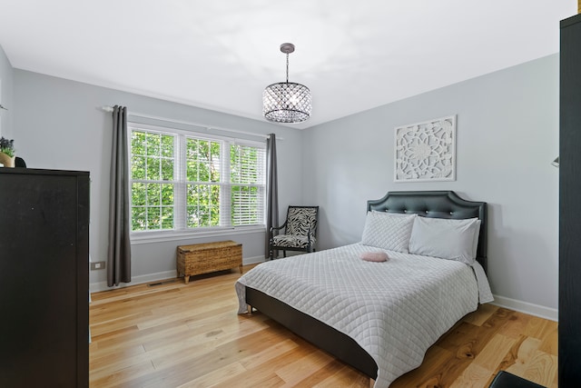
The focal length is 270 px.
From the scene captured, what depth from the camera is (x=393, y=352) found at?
163 centimetres

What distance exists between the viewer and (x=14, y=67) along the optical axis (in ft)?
9.37

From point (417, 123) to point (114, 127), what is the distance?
3.80 metres

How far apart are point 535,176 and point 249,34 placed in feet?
9.79

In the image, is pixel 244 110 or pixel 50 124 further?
pixel 244 110

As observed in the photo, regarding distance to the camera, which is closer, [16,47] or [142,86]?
[16,47]

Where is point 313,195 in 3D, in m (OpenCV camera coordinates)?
(0.43, 0.03, 5.05)

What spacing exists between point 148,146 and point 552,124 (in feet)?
14.9

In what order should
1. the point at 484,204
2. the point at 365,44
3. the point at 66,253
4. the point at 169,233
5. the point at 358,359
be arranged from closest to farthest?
the point at 66,253 < the point at 358,359 < the point at 365,44 < the point at 484,204 < the point at 169,233

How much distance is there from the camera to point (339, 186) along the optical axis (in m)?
4.55

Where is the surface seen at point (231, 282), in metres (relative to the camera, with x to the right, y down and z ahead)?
(-0.81, 1.20, 3.72)

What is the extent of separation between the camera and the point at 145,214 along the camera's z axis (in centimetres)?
370

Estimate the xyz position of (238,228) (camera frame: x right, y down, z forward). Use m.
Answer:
(-0.86, 0.57, 4.49)

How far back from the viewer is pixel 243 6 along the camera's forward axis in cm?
193

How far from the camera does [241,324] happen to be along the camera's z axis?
2498mm

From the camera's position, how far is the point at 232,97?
369cm

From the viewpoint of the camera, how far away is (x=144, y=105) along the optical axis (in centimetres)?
364

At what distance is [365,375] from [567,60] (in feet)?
6.22

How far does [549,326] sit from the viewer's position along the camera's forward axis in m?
2.43

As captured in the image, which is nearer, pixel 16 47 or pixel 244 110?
pixel 16 47

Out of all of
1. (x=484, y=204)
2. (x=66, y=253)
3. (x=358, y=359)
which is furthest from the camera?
(x=484, y=204)

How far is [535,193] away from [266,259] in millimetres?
3691

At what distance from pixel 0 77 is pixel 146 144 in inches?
58.5
